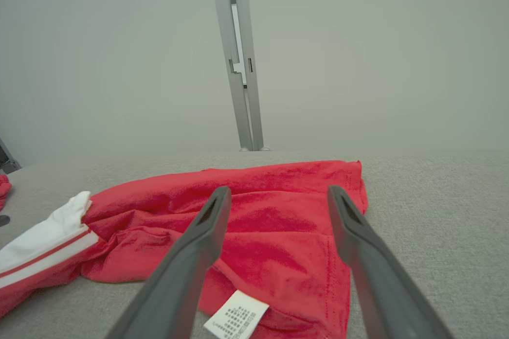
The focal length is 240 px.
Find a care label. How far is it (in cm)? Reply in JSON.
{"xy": [236, 318], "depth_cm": 14.5}
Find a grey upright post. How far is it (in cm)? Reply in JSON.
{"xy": [235, 76], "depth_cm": 68.0}
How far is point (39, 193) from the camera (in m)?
0.379
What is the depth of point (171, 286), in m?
0.064
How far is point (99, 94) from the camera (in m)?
0.759
